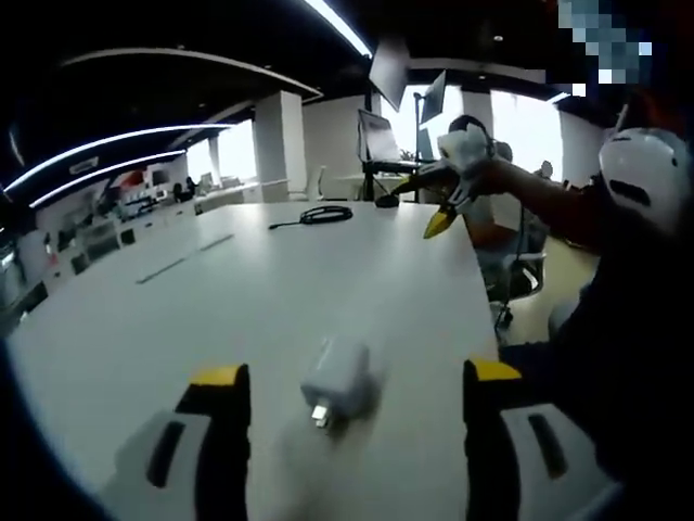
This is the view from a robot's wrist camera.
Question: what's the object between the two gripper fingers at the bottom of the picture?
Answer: a white charger adapter

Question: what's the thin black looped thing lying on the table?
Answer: It's a coiled black cable.

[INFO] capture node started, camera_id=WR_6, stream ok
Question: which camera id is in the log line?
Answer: WR_6

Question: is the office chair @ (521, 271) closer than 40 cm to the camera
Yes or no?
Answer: No.

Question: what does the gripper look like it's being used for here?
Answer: It looks like it's being lined up to pick up a small white object from the table.

